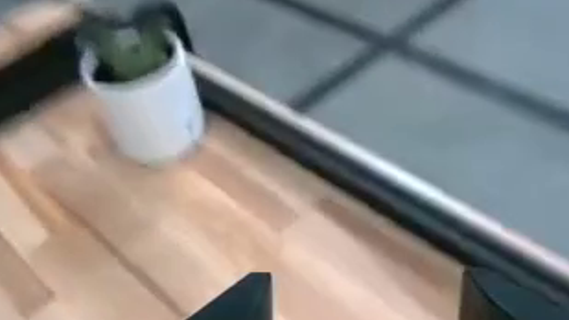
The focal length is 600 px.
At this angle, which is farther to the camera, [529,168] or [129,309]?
[529,168]

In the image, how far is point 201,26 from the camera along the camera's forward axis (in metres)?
2.377

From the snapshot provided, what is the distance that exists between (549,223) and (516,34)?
855 mm

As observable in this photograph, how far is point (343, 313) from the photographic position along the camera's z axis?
1.168 feet

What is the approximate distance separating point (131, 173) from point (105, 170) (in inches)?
0.95

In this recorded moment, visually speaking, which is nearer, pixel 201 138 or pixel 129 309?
pixel 129 309

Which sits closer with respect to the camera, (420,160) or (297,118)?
(297,118)

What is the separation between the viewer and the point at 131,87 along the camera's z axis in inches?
17.11

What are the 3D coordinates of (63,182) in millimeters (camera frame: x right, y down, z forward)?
(-173, 19, 483)

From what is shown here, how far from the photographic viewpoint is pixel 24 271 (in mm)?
422

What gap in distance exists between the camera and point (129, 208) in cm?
45.0

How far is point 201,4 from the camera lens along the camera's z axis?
2.512 m

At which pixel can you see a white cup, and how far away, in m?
[148,92], 0.442 m

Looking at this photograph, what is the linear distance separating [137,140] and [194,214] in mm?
75

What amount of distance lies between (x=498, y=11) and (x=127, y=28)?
6.441 ft

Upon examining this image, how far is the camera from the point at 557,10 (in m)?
2.119

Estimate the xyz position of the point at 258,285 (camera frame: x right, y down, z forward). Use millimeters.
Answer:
(-4, 21, 98)

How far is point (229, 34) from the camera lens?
2315 mm
